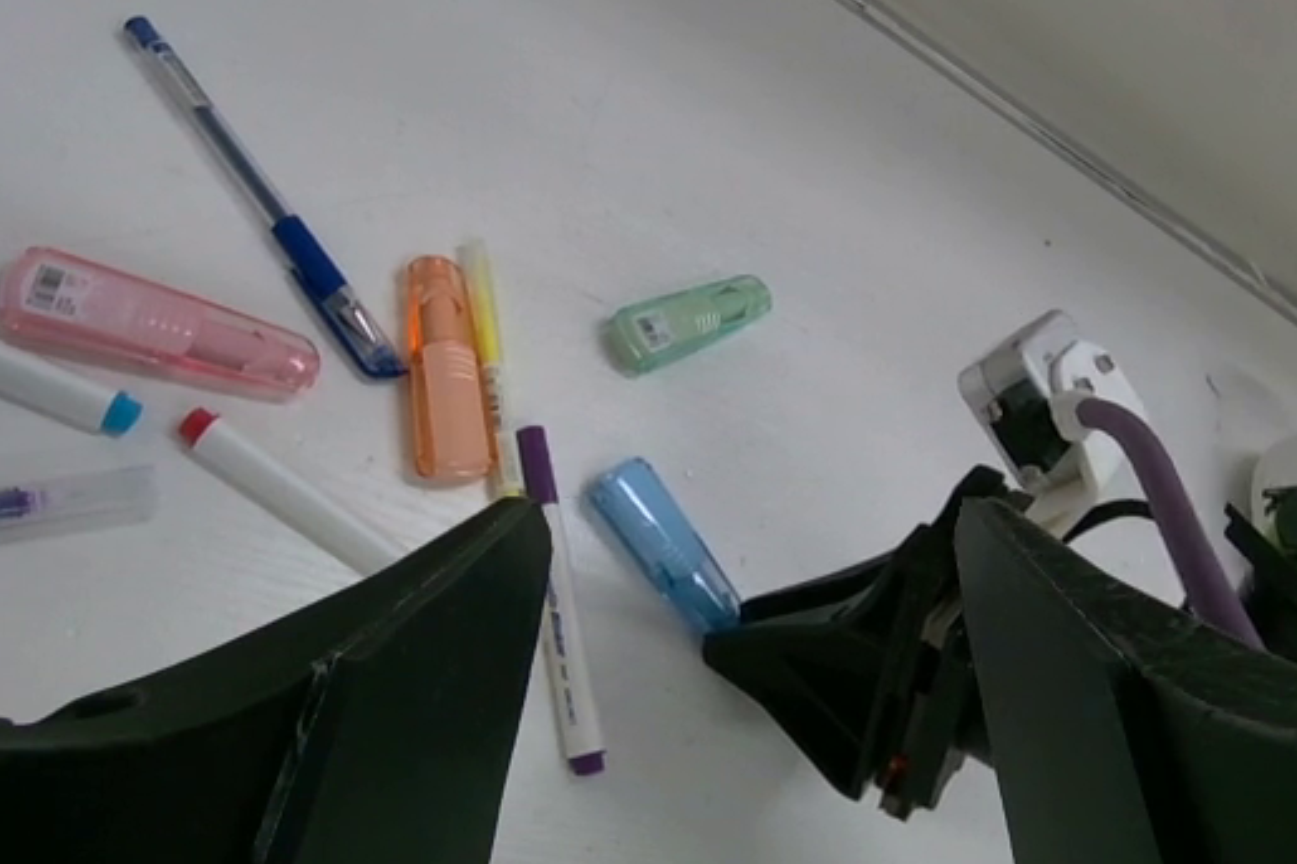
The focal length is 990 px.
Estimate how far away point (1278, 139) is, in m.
0.694
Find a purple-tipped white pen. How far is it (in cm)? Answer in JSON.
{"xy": [560, 633], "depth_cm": 33.7}
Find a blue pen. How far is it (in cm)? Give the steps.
Location: (313, 268)
Edge pixels: (131, 17), (390, 377)
Span in pixels = √((390 - 131)² + (377 - 17)²) = 443 px
Physical span ≈ 14.8 cm
Distance from the camera = focal length · physical span / span in pixels = 990 · 14.8 / 443 = 33.1 cm
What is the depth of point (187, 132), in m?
0.329
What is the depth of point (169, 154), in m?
0.323
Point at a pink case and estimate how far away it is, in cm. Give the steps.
Location: (71, 306)
Edge pixels: (150, 368), (169, 288)
Span in pixels = √((169 - 150)² + (368 - 288)²) = 82 px
Physical span ≈ 2.5 cm
Distance from the camera = focal length · physical span / span in pixels = 990 · 2.5 / 82 = 30.2 cm
